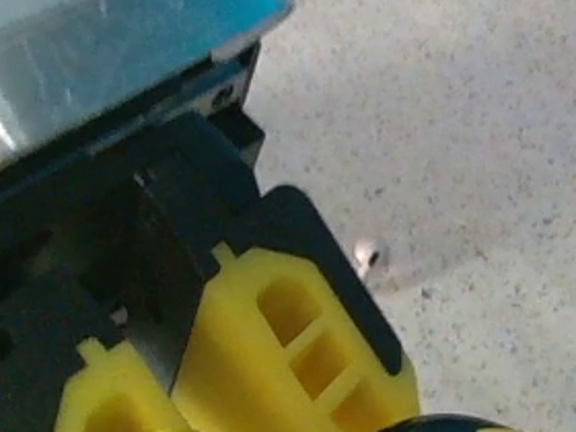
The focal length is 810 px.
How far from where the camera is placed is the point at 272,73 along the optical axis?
0.48 m

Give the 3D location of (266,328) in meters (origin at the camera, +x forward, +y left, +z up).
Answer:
(0.134, 0.003, -0.018)

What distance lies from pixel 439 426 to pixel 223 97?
76 millimetres

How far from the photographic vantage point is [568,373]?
1.142 feet

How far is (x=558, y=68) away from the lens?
454mm

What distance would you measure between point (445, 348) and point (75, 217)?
26.2 centimetres

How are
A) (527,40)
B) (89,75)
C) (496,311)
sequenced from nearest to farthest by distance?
(89,75) < (496,311) < (527,40)

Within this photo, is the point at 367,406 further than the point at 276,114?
No

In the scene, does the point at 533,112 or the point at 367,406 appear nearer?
the point at 367,406

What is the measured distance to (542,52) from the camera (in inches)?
18.25

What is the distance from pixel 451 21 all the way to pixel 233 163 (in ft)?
1.25

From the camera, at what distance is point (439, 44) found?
1.568 ft

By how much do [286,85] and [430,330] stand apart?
177mm

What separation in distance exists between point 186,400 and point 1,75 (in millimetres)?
100

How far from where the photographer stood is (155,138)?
0.449 ft

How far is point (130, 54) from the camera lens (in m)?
0.07

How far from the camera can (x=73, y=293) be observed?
0.406ft

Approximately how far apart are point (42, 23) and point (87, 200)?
0.06 meters

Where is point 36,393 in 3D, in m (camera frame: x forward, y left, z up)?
(0.116, 0.035, -0.025)

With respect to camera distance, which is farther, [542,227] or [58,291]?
[542,227]

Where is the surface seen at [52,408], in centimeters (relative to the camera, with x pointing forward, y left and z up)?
(11.6, 3.3, -2.7)

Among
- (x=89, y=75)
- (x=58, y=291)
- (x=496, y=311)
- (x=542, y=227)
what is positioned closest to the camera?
(x=89, y=75)

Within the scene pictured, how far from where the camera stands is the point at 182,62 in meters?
0.07
